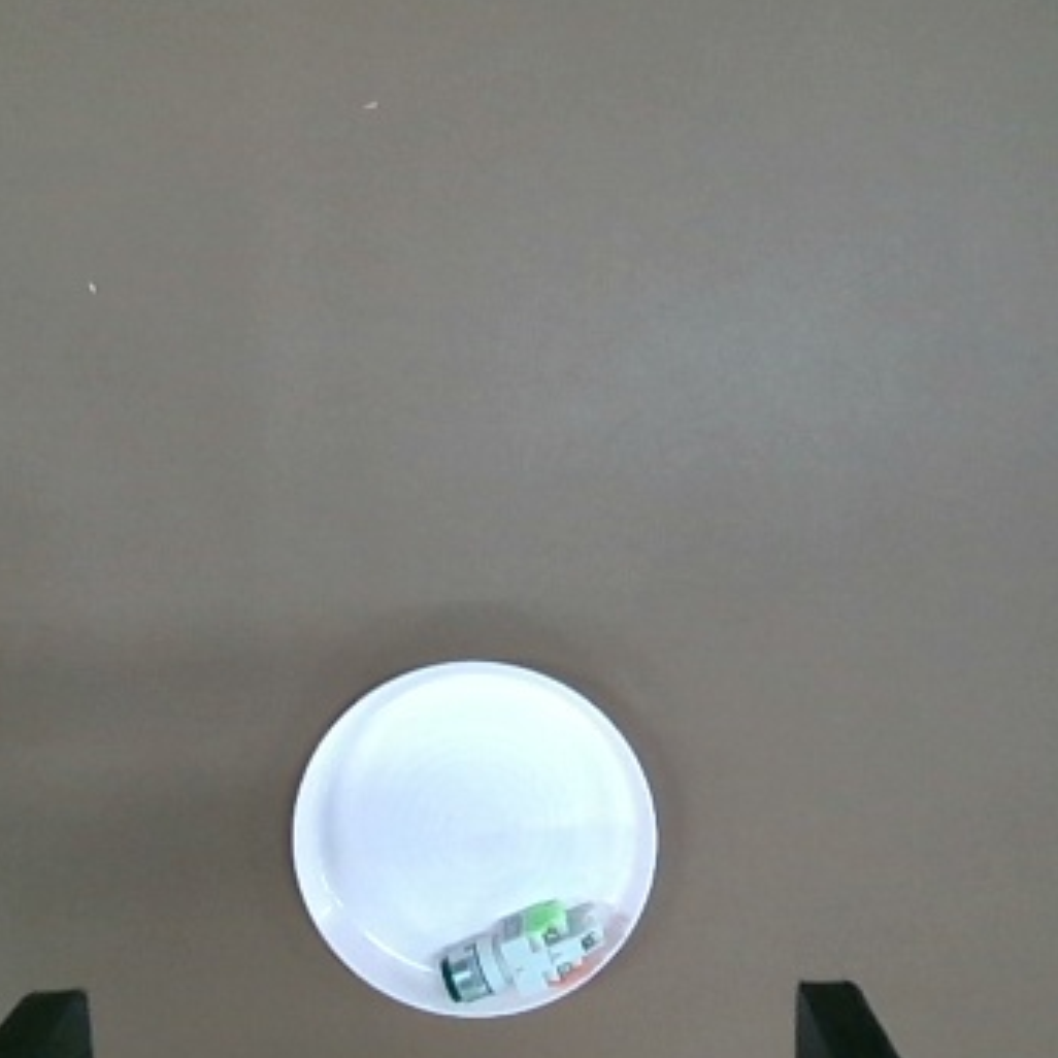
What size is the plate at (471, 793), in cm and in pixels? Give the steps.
Physical span ~ 18.4 cm
Edge pixels: (295, 839), (657, 839)
Span in the image = 657 - 295 = 362 px
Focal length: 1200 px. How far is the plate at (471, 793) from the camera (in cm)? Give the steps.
Distance from the camera = focal length * physical span / span in the image = 1200 * 18.4 / 362 = 61.0 cm
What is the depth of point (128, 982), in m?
0.630
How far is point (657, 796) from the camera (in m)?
0.620
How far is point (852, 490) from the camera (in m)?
0.607
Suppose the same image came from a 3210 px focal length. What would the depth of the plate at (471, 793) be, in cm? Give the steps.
Distance from the camera = focal length * physical span / span in the image = 3210 * 18.4 / 362 = 163.2 cm
